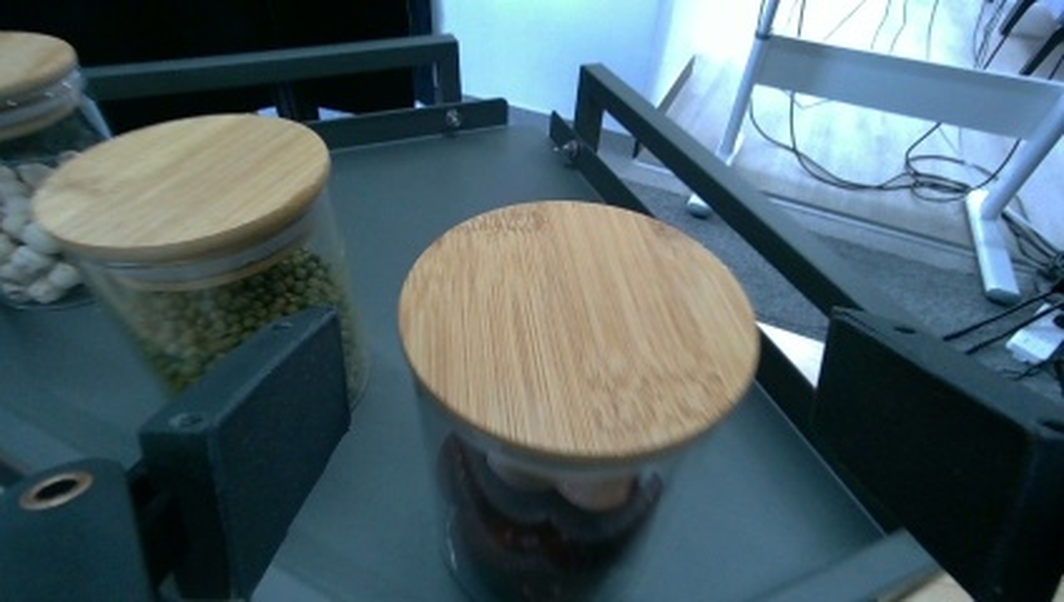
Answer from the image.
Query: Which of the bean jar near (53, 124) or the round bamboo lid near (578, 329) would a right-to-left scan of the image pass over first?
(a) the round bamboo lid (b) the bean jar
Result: a
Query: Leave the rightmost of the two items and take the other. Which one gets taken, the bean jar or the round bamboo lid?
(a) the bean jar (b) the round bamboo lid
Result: a
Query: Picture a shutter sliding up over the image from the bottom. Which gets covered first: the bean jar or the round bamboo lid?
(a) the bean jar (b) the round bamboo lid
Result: b
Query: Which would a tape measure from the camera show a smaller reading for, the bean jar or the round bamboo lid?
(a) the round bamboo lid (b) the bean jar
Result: a
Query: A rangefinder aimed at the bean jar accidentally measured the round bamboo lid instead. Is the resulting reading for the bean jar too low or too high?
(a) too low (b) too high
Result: a
